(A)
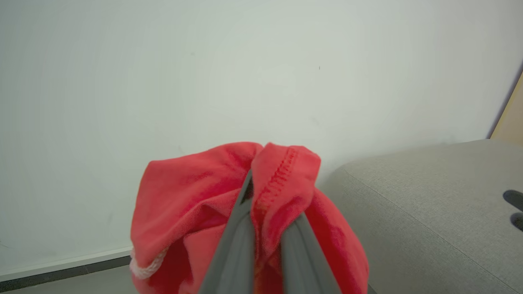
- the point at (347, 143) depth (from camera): 31 inches.
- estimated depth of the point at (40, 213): 19 inches.
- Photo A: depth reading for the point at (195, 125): 22 inches.
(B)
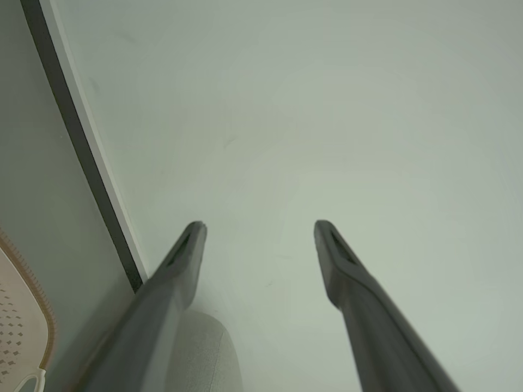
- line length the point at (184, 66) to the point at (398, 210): 22 inches.
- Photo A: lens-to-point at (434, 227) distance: 16 inches.
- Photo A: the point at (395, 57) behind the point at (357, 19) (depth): 4 inches.
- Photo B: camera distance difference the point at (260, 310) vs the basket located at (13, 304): 19 inches.
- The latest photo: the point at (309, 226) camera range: 26 inches.
